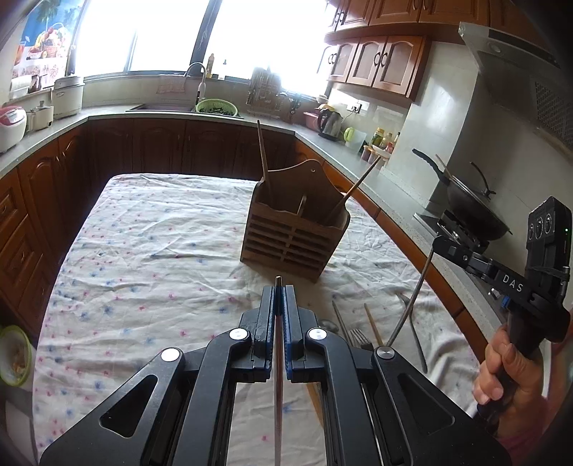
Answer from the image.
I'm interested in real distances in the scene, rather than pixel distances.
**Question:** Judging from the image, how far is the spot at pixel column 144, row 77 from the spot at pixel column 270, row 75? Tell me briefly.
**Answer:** ~1.05 metres

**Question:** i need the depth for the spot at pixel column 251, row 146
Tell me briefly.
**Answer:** Somewhere near 1.36 metres.

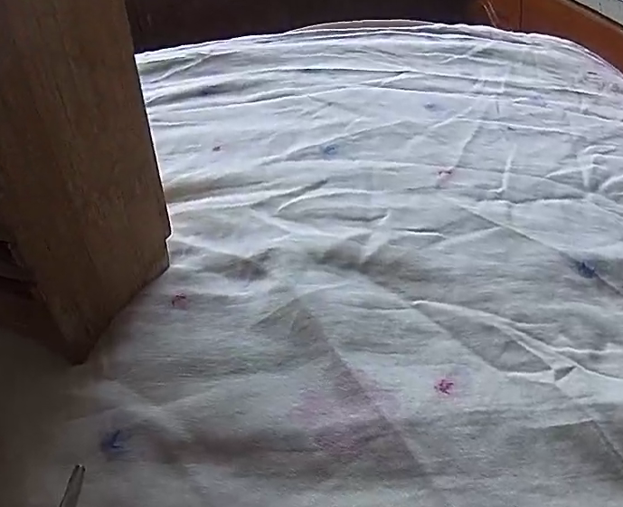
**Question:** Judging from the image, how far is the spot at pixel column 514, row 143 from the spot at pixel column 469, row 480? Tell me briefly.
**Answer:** ~0.20 metres

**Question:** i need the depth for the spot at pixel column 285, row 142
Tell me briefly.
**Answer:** Somewhere near 0.28 metres.

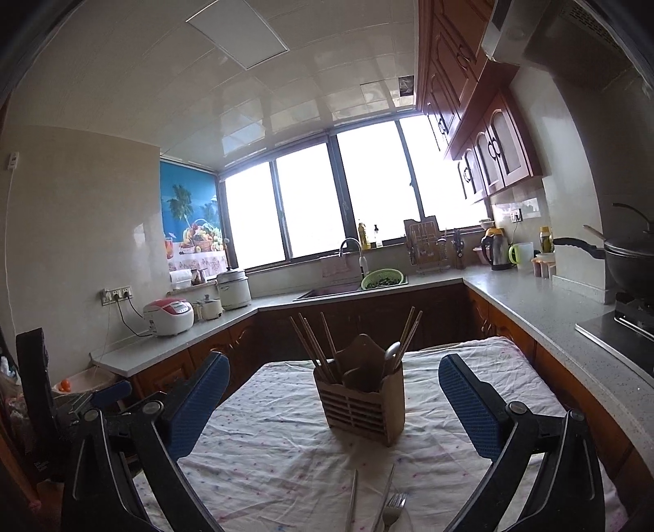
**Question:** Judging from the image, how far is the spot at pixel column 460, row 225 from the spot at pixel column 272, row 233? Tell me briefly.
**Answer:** ~1.83 metres

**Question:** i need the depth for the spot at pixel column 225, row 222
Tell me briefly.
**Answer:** Somewhere near 2.57 metres.

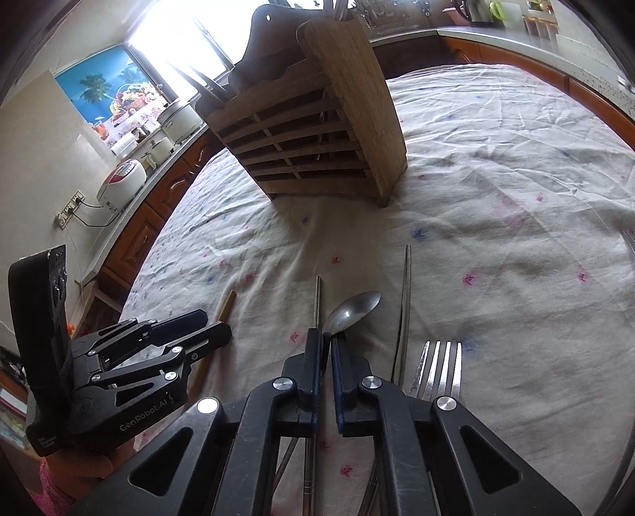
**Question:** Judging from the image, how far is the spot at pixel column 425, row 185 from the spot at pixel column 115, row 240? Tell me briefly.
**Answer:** ~1.08 metres

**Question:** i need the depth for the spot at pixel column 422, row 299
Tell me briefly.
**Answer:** Somewhere near 0.12 metres.

